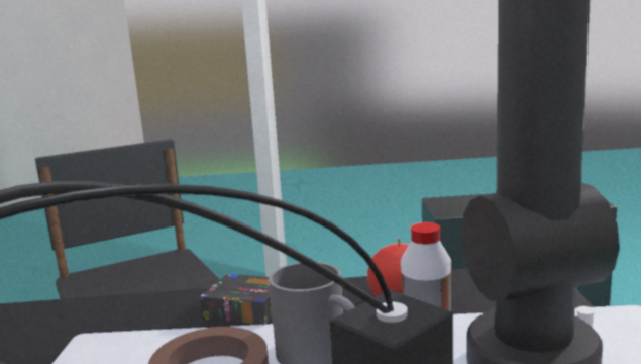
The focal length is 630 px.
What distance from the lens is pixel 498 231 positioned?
52.5 centimetres

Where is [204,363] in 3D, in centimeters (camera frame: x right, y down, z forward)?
(-11.6, 18.2, 64.1)

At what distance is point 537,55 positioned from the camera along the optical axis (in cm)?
48.8

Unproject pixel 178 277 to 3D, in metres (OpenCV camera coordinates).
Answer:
(-0.443, 0.299, 2.003)

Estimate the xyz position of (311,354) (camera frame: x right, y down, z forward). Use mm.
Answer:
(-8, 166, 608)

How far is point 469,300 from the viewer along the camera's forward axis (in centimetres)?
73.5

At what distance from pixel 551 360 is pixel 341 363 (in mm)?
185

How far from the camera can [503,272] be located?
20.65 inches

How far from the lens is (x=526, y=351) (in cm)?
55.4

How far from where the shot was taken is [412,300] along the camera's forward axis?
53.0 cm

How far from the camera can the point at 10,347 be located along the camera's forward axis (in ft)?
2.309

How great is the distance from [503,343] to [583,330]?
3.24 inches

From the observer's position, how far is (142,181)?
6.988 ft

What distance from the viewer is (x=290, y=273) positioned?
65.5 centimetres
